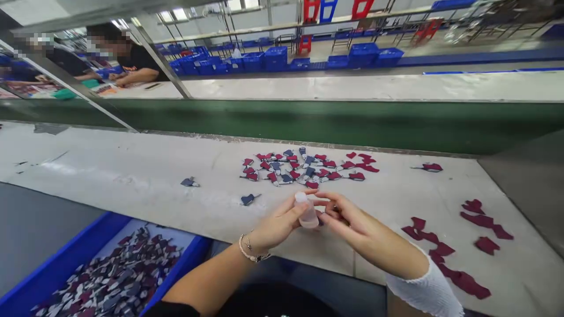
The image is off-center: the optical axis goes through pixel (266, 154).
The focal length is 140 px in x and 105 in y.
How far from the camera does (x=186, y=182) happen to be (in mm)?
448

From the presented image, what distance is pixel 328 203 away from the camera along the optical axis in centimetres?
24.3

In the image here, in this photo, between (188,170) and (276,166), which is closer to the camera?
(276,166)

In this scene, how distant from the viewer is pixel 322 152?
46.8 cm

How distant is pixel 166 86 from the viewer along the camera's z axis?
1152 mm

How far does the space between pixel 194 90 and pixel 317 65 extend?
2995 millimetres

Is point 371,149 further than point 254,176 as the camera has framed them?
Yes

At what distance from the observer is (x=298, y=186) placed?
391 mm

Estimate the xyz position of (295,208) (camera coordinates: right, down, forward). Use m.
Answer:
(0.048, 0.119, 0.228)

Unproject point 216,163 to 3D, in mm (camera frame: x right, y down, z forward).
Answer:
(-179, 41, 492)

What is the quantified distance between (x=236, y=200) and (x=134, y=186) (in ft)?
1.321

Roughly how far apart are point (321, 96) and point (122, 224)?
1.259 m

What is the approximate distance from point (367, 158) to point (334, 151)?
10.0 cm

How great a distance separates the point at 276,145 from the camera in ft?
1.697

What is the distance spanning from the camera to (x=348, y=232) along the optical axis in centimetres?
17.8

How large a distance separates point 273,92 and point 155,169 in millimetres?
833

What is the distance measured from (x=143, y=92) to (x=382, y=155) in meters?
1.747

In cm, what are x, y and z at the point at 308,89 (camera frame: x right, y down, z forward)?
(26.0, -54.4, 86.4)

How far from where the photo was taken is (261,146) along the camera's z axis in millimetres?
519

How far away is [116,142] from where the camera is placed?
670 millimetres
